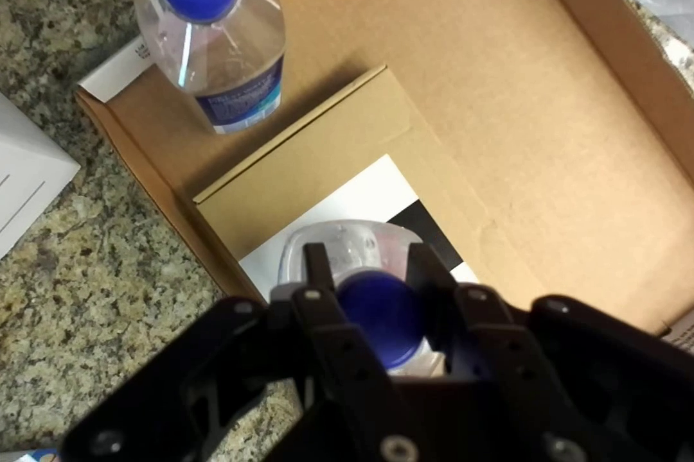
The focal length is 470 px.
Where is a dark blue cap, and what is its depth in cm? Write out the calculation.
Pixel: (382, 317)
Endpoints: (358, 273), (416, 349)
Size in the image = √((416 - 358)² + (349 - 273)²) = 96 px
Real size ≈ 2.9 cm
Distance from the camera = focal length × real size / size in the image = 470 × 2.9 / 96 = 14.2 cm
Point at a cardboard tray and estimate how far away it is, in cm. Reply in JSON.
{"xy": [540, 84], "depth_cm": 35.0}
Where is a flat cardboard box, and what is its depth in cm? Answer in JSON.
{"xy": [315, 173], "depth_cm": 32.1}
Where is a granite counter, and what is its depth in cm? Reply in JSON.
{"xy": [65, 308], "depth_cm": 34.9}
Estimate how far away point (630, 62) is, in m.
0.332
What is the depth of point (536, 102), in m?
0.350
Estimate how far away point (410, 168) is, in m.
0.324
